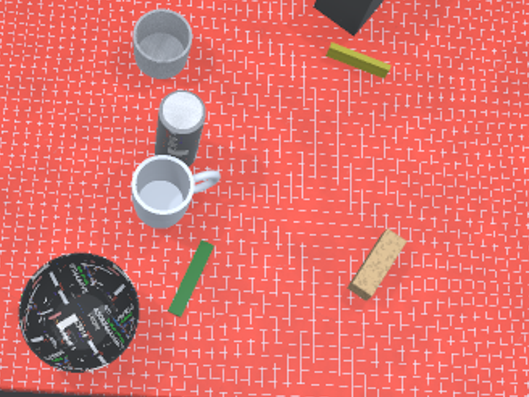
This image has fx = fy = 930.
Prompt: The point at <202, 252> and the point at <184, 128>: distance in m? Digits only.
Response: 0.171

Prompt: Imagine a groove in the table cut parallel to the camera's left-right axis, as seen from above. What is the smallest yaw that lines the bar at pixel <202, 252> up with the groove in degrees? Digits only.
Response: 67

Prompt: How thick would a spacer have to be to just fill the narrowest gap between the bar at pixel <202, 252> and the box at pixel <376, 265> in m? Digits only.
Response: 0.168

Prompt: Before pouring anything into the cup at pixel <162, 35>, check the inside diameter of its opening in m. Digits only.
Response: 0.067

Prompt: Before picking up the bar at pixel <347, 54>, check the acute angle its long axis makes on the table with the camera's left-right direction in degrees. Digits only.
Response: 20

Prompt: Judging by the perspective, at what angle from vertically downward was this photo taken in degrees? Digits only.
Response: 20

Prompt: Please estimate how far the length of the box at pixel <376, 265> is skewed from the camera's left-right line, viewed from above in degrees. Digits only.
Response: 57

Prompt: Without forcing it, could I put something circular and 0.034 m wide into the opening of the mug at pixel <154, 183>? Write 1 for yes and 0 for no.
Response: 1

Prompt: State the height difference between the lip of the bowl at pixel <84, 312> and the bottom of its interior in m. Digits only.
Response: 0.063

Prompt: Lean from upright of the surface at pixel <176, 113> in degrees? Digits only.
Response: 90

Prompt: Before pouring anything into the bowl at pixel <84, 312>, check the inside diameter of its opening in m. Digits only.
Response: 0.130

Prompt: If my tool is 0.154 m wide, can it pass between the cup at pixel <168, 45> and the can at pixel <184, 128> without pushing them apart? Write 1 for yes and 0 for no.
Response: 0

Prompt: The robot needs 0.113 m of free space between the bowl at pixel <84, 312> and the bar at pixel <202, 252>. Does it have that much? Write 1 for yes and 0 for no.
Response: 0

